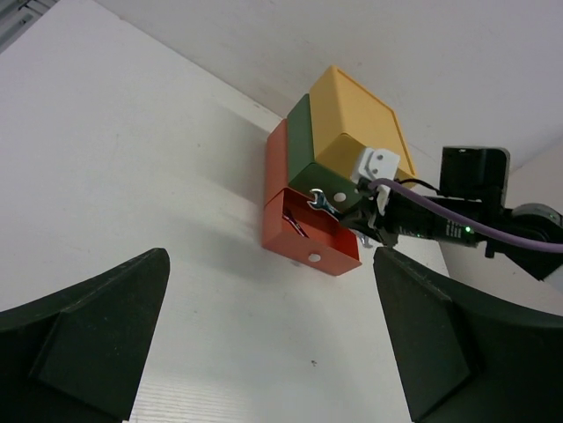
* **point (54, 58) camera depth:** 21.1 inches
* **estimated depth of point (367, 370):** 23.2 inches
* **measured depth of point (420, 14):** 27.7 inches
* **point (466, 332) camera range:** 2.9 inches
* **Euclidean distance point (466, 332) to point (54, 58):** 26.4 inches
